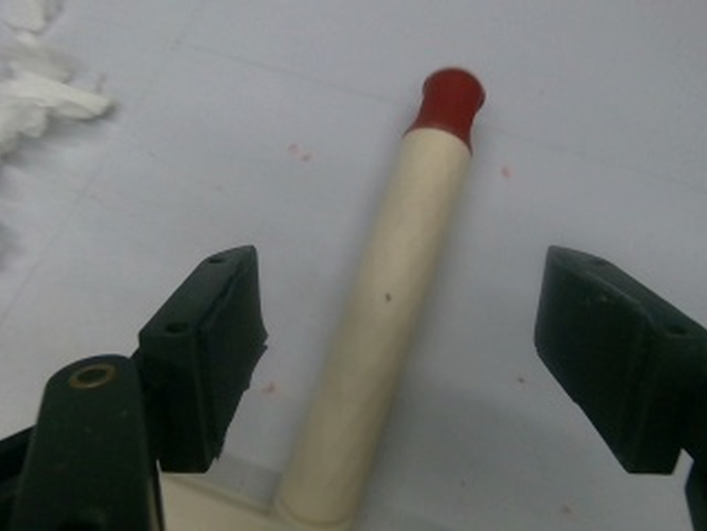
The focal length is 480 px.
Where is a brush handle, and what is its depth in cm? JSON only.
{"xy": [319, 498], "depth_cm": 11.6}
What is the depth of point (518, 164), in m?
0.168
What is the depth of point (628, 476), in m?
0.133
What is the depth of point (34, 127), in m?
0.168
